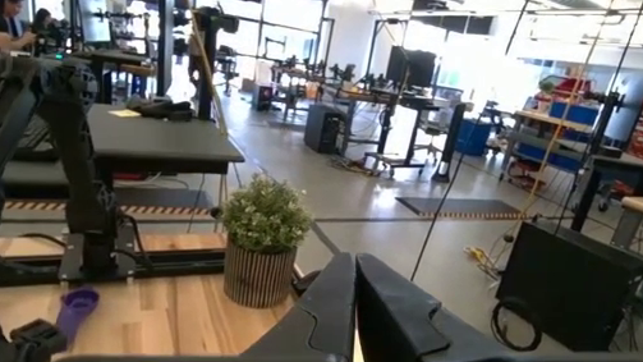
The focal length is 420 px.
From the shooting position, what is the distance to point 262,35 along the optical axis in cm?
553.5

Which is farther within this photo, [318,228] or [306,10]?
[306,10]

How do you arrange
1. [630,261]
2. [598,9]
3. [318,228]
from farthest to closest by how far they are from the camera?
[598,9] > [318,228] > [630,261]

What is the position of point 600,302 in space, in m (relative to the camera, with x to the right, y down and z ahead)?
(1.471, 0.641, 2.157)

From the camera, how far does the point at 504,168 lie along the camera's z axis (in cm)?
591.0

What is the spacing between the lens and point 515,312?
7.913ft

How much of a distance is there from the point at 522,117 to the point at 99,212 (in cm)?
563.7

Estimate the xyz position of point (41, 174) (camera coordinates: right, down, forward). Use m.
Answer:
(-0.689, -0.016, 1.011)

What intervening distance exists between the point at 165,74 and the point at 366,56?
4.523 metres

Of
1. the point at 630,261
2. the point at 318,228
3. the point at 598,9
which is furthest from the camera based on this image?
the point at 598,9

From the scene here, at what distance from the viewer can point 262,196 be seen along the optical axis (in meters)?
0.731

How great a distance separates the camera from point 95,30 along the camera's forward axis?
10.959 ft

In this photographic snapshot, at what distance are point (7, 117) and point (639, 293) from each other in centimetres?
292.9

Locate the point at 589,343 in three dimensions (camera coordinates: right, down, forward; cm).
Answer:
(145.6, 88.0, 220.6)

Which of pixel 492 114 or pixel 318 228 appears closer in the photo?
pixel 318 228

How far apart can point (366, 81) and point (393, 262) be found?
3173 millimetres

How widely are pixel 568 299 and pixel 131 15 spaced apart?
3837 mm

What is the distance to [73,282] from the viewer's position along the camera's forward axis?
2.381 ft

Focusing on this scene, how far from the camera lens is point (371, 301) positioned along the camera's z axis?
0.273ft

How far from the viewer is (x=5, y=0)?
4068mm

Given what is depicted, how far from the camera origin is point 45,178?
0.995 m

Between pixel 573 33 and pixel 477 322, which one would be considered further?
pixel 573 33

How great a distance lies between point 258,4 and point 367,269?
19.187 ft
